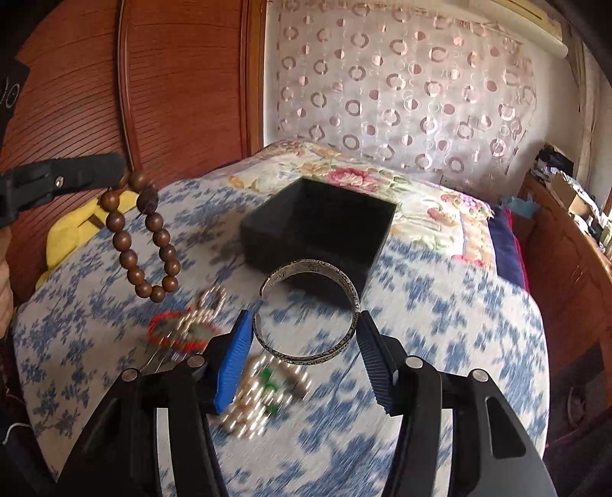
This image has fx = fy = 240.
Q1. Where in the image can you see a blue-flowered quilt? Write "not visible" for anything that's not in the picture.
A1. <440, 325>

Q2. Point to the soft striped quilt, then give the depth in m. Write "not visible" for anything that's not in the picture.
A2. not visible

